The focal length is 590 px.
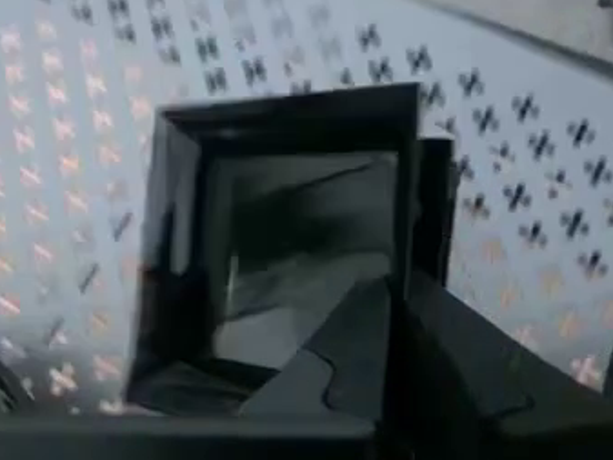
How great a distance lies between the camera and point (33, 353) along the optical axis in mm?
152

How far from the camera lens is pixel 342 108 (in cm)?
11.7

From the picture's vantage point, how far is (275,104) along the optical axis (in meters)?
0.121

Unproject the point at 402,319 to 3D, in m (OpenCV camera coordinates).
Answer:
(0.015, 0.014, 0.092)

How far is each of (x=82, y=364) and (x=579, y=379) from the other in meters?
0.121

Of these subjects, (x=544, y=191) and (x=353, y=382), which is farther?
(x=544, y=191)

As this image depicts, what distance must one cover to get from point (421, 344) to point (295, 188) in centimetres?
5.5

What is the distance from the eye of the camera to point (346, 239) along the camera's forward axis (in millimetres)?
125

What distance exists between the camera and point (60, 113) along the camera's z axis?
16.7 cm

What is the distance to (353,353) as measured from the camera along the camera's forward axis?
73 millimetres

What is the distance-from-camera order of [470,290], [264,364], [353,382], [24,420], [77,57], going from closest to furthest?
[24,420] → [353,382] → [264,364] → [470,290] → [77,57]

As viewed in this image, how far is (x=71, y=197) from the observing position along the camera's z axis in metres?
0.161

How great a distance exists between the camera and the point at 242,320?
0.429ft

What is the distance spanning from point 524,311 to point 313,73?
8.4 centimetres

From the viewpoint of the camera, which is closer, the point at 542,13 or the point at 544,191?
the point at 544,191

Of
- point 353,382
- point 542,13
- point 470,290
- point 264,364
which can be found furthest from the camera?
point 542,13

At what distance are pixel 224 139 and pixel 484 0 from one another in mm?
1290

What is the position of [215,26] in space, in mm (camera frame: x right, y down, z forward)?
(-26, -59, 169)

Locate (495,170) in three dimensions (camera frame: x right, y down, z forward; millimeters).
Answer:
(50, -16, 152)

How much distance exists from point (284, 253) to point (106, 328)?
0.178 ft

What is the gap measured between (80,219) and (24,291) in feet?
0.076

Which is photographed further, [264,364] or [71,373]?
[71,373]

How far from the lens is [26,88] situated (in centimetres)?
17.0
